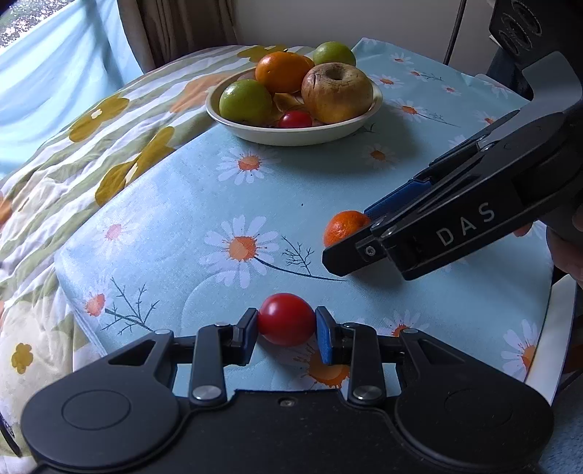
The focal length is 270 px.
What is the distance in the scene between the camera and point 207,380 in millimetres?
67

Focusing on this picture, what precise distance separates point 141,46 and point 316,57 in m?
1.269

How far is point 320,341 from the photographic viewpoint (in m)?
0.121

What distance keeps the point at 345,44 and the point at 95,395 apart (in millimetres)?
1239

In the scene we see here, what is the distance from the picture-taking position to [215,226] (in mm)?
208

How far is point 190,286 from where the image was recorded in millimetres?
181

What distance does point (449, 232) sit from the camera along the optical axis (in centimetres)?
7.7

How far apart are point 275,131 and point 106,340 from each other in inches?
8.28

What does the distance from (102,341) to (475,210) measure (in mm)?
218

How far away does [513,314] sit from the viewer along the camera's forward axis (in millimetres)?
150

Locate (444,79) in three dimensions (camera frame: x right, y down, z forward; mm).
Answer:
(293, -323, 366)

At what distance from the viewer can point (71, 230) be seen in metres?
0.465

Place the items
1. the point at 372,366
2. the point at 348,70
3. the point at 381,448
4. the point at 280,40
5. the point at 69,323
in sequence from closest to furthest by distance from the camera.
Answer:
1. the point at 381,448
2. the point at 372,366
3. the point at 348,70
4. the point at 69,323
5. the point at 280,40

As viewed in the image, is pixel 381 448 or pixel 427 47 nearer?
pixel 381 448

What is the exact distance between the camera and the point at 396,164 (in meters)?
0.236

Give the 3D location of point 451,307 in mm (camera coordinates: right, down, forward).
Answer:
(113, 37, 161)

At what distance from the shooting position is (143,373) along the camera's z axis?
0.213 ft

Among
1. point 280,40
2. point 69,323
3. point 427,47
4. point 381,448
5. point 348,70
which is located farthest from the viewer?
point 280,40

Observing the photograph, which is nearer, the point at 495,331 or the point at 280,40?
the point at 495,331

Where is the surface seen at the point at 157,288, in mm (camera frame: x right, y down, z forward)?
(-94, 26, 181)

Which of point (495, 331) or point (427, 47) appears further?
point (427, 47)

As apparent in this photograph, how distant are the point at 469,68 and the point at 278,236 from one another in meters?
0.960

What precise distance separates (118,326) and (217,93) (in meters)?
0.268
